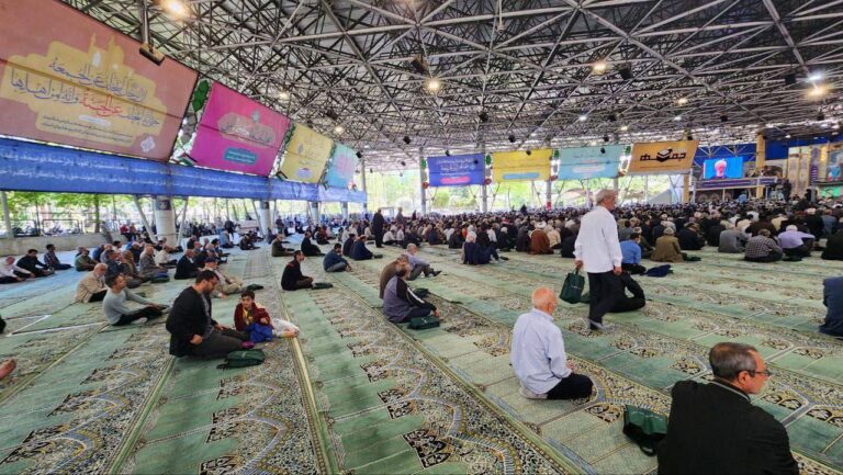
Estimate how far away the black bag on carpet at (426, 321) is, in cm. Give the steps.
Edge pixels: (407, 326), (440, 319)
Real span ≈ 38.9 cm
Span in pixels = sqrt((440 - 407)^2 + (326 - 319)^2) = 34 px
Focal length ≈ 370 px
Distance from the camera = focal length * real span / span in pixels = 370 * 38.9 / 34 = 423.3 cm
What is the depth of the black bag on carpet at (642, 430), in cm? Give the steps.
Edge pixels: (645, 408), (646, 454)
Real span ≈ 26.0 cm
Span in pixels = sqrt((646 - 645)^2 + (454 - 408)^2) = 46 px
Distance from the camera = focal length * real span / span in pixels = 370 * 26.0 / 46 = 209.1 cm
